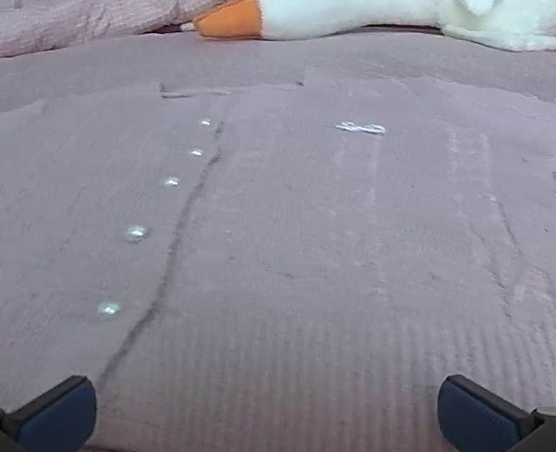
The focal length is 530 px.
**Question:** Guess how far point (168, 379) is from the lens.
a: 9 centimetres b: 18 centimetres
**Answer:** b

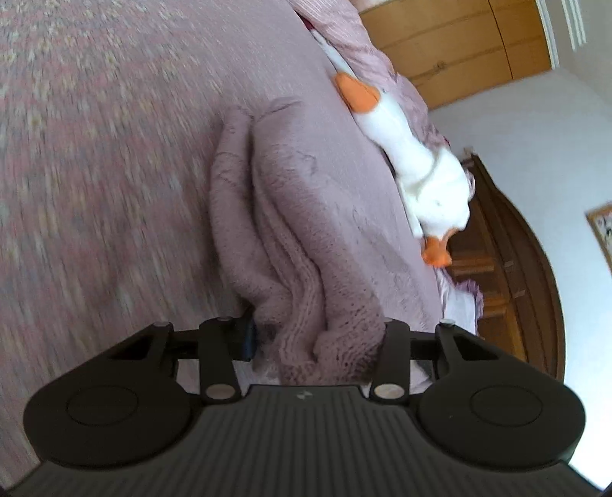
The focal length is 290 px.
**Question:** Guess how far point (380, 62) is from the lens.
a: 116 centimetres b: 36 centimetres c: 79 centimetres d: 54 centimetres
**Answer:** c

